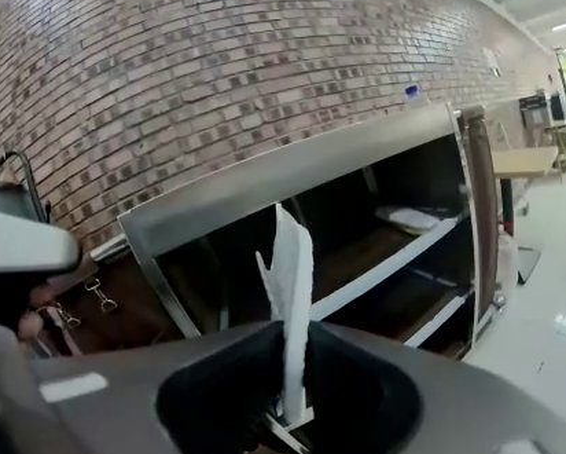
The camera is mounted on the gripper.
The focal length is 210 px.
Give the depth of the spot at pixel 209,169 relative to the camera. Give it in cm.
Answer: 78.2 cm
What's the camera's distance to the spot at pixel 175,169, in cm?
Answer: 74.9 cm
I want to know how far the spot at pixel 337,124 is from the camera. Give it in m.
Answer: 0.883 m
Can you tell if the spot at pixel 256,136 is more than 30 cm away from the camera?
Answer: Yes
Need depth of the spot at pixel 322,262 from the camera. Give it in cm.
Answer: 57.5 cm
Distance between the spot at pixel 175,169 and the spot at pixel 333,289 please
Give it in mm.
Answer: 710 mm
